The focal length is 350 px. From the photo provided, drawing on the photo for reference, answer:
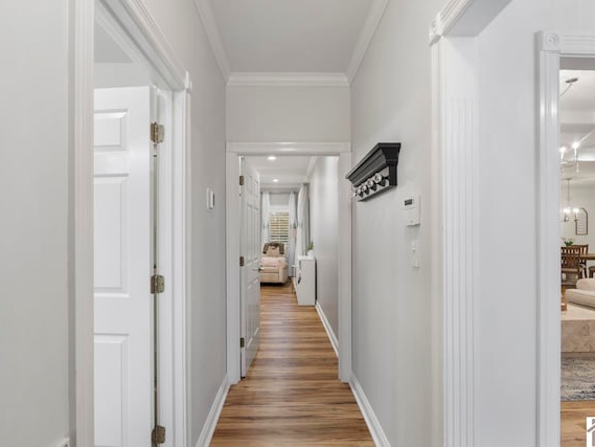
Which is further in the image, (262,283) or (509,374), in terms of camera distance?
(262,283)

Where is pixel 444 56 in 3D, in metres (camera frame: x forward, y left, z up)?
(1.27, -0.53, 0.60)

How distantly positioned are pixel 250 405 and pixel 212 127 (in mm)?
2119

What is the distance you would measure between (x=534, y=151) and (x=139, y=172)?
5.46ft

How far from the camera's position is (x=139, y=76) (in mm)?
1683

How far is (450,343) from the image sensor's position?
126cm

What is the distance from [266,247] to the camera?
384 inches

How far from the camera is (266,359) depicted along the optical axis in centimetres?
365

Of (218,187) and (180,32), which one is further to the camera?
(218,187)

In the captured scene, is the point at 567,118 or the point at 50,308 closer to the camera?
the point at 50,308

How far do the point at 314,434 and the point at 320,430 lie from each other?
7 centimetres

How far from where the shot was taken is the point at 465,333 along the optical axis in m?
1.26

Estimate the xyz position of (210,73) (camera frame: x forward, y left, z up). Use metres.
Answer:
(2.45, 0.61, 1.04)

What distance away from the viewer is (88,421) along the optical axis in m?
0.85

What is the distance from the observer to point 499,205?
132cm

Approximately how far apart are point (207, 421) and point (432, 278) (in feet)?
5.75

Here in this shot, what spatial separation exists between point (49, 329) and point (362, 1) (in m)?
2.32

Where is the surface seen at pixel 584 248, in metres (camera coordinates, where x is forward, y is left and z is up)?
(8.60, -6.85, -0.60)

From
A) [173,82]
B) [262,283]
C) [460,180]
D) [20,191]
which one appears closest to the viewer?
[20,191]

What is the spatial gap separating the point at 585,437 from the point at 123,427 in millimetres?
2768

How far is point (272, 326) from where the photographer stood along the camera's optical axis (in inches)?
195

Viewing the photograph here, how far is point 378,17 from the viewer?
2186 mm

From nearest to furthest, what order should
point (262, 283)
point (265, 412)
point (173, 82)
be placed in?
point (173, 82) → point (265, 412) → point (262, 283)
